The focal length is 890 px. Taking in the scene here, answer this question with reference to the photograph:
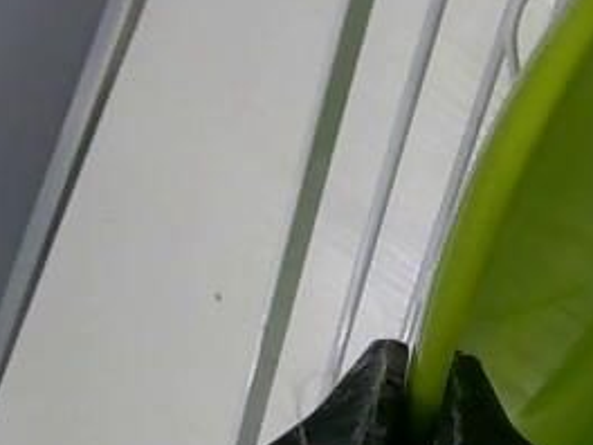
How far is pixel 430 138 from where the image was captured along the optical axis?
0.288m

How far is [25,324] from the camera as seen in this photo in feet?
1.336

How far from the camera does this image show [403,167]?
0.296 meters

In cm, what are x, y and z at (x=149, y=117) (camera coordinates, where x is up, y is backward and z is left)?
(3.9, -35.0, 5.4)

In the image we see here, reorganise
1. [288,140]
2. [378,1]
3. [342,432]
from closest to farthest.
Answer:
[342,432]
[378,1]
[288,140]

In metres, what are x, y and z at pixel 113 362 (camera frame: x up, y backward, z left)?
(-0.059, -0.386, 0.075)

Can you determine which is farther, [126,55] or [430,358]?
[126,55]

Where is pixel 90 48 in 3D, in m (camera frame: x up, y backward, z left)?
(0.068, -0.371, 0.079)

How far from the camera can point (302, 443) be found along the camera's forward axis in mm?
99

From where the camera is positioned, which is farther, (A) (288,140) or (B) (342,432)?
(A) (288,140)

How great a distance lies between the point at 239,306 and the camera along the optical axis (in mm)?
345

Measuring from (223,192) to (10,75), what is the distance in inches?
3.91

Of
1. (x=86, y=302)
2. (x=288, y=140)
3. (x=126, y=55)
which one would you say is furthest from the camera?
(x=86, y=302)

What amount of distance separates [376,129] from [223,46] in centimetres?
6.6

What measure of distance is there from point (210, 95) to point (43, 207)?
0.105 meters

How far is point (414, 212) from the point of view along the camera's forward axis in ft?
0.973

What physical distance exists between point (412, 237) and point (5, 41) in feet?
0.570

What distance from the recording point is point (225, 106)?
0.330 m

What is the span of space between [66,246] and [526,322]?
9.88 inches

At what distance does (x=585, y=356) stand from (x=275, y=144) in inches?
6.18

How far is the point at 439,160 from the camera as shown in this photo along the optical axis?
0.946ft

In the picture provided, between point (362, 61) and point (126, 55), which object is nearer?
point (362, 61)

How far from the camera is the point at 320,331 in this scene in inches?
12.88
